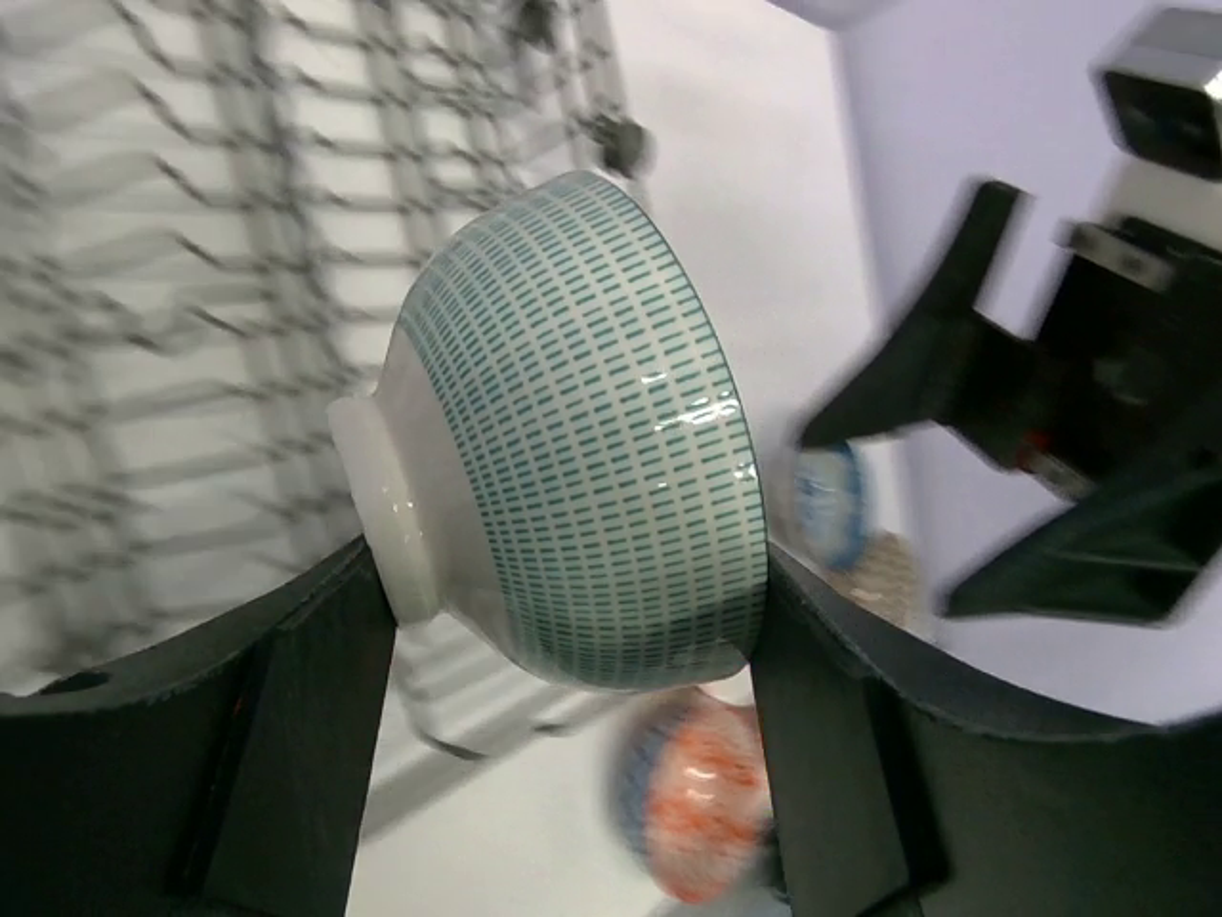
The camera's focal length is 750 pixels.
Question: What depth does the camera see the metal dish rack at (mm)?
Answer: 336

